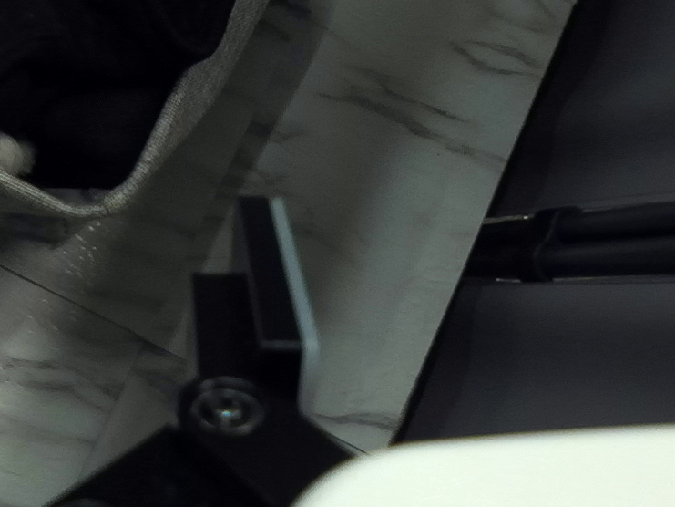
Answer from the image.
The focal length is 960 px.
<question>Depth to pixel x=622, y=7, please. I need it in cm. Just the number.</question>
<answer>62.7</answer>
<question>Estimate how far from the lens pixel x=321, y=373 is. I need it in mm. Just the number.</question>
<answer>554</answer>
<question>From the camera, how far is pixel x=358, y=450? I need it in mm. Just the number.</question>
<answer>560</answer>
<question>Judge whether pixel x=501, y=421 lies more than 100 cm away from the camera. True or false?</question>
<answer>false</answer>
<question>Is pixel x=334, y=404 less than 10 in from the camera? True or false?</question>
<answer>false</answer>
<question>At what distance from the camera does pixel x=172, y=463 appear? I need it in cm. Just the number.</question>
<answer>10.4</answer>
